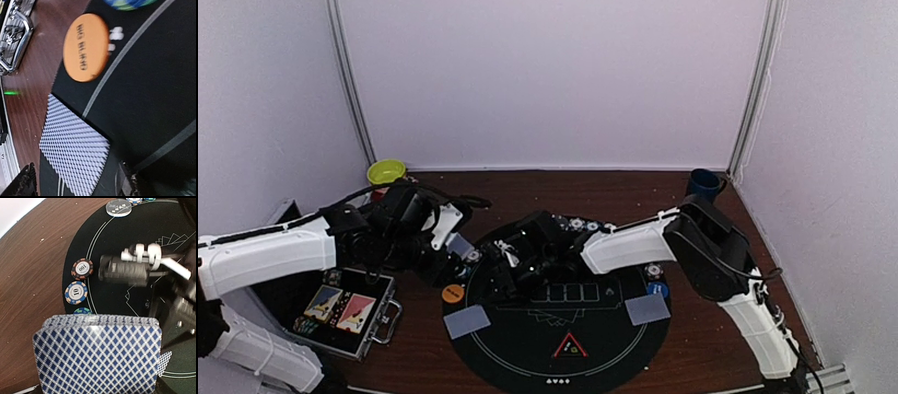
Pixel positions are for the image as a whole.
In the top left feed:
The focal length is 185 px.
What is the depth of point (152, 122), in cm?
8.3
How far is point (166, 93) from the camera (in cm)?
7.8
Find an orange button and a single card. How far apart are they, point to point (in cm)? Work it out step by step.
Orange button: at (85, 46), depth ≈ 12.6 cm
Single card: at (74, 155), depth ≈ 13.5 cm
Gap in the image plane ≈ 8.2 cm
Depth gap = 13.5 − 12.6 = 0.9 cm
Total distance = √(gap in the image plane² + depth gap²) = √(8.2² + 0.9²) = 8.2 cm
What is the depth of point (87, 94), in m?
0.127
